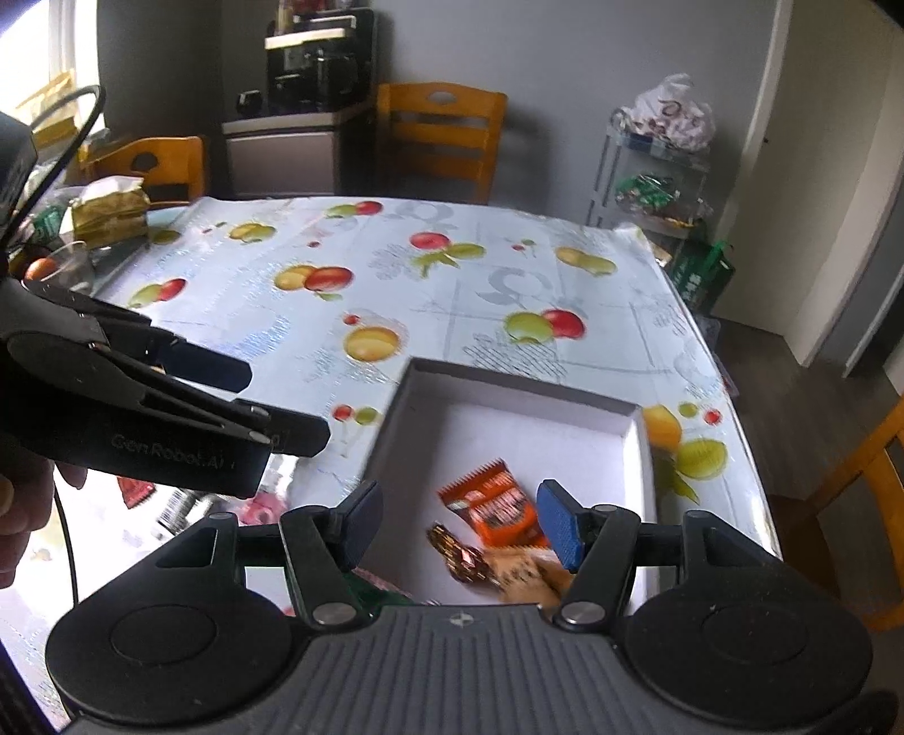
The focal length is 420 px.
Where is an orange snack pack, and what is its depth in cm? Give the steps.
Pixel: (487, 496)
Edge pixels: (474, 530), (526, 495)
Size in the image = √((526 - 474)² + (530 - 495)²) = 63 px
Real size ≈ 4.3 cm
Distance from the camera = focal length · real size / size in the image = 420 · 4.3 / 63 = 28.7 cm
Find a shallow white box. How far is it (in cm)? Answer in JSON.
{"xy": [453, 419], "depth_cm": 34.3}
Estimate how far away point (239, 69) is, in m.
1.09
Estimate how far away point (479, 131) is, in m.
1.20
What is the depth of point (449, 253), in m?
0.55
